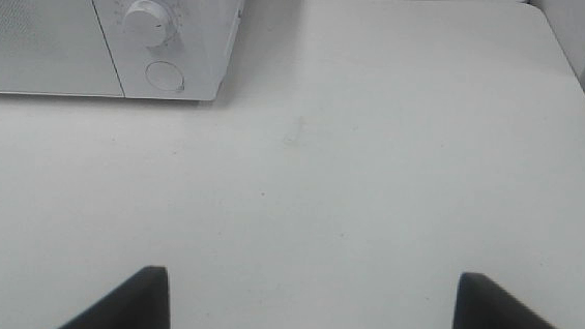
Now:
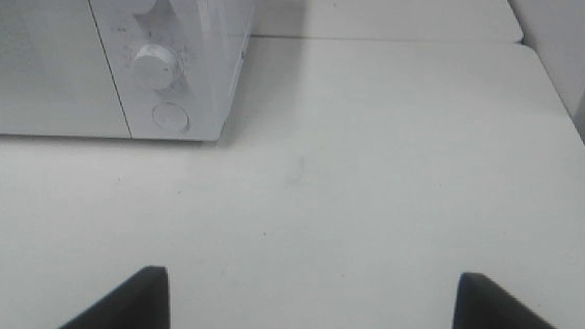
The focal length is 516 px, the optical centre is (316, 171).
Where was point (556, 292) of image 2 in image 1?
[556, 254]
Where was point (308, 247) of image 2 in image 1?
[305, 209]
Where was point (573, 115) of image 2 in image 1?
[579, 75]
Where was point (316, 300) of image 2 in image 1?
[313, 262]
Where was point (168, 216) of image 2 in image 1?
[164, 178]
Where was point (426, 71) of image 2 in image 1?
[428, 31]
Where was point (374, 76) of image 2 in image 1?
[375, 36]
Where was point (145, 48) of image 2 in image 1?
[136, 3]
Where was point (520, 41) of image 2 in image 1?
[526, 1]
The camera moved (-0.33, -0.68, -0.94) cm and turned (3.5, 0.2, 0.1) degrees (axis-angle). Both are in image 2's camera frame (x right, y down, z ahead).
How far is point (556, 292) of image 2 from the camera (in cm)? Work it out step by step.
Match in image 1: (556, 254)
Lens distortion: small
Corrected for the turn = (556, 254) rotated by (-3.5, -0.2, -0.1) degrees = (557, 286)
Shift in y = 286 - 292 = -6 px, too small to triangulate
Depth ≈ 43.6 cm
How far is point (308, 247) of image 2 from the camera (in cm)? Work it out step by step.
Match in image 1: (305, 209)
Lens distortion: small
Corrected for the turn = (305, 209) rotated by (-3.5, -0.2, -0.1) degrees = (303, 241)
Shift in y = 241 - 247 = -6 px, too small to triangulate
Depth ≈ 46.6 cm
